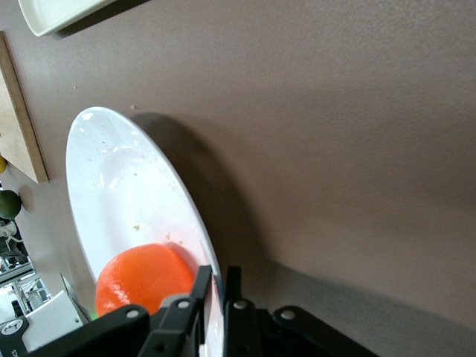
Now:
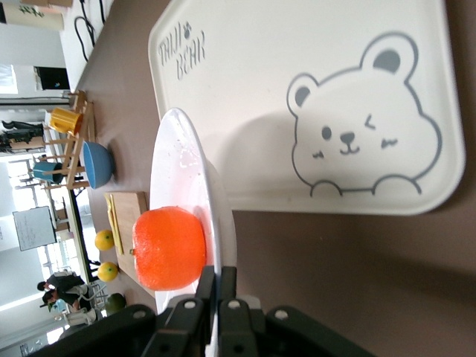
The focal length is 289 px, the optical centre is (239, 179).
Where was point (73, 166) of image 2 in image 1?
out of view
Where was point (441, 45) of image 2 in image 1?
out of view
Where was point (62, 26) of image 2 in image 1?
out of view
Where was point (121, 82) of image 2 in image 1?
out of view
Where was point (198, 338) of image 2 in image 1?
on the gripper
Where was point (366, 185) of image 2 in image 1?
out of view
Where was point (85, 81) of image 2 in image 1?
out of view
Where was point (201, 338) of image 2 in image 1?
on the gripper
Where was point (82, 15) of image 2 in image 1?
out of view
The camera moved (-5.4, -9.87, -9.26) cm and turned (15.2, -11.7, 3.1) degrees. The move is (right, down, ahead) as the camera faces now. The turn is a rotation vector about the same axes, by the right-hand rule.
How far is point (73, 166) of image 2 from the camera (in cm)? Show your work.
Same point in image 1: out of view, so can't triangulate
Depth by eye: about 92.0 cm
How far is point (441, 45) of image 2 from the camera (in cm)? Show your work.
Same point in image 1: out of view, so can't triangulate
Depth by eye: about 15.3 cm
